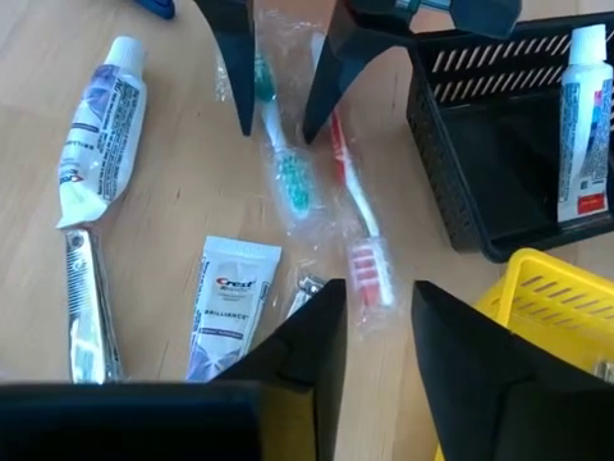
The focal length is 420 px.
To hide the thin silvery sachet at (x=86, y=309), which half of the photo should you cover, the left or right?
left
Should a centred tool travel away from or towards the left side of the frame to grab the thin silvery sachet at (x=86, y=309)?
towards
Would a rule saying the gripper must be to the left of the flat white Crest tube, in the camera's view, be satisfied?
no
